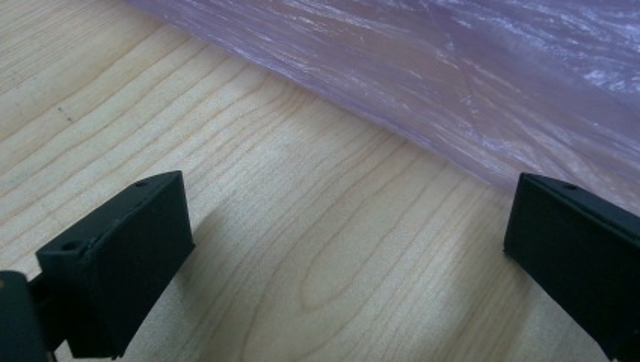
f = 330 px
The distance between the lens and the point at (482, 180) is 11 centimetres.
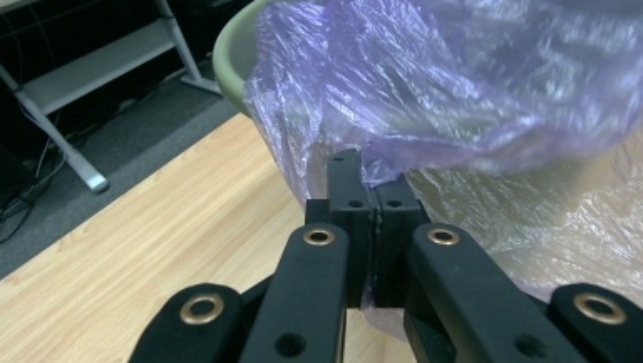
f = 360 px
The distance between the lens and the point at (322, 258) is 7 centimetres.
